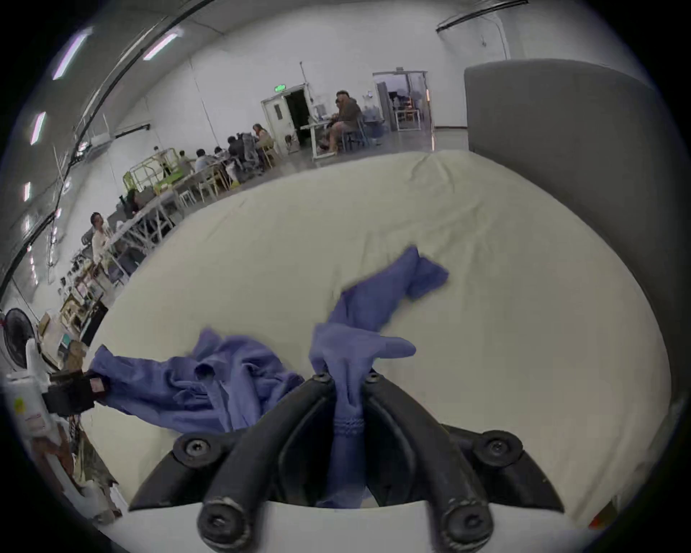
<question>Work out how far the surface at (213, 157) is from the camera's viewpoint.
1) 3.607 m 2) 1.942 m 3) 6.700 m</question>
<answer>1) 3.607 m</answer>
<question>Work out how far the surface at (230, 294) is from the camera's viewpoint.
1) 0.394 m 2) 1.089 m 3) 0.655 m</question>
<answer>1) 0.394 m</answer>
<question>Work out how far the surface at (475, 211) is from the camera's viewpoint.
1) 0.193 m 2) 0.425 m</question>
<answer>2) 0.425 m</answer>
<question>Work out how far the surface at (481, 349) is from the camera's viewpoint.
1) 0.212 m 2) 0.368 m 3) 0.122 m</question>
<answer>1) 0.212 m</answer>
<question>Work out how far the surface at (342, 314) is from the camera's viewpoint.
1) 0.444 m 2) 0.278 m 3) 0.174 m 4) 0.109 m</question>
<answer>2) 0.278 m</answer>
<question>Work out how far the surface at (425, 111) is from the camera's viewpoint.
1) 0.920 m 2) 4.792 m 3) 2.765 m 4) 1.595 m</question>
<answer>2) 4.792 m</answer>
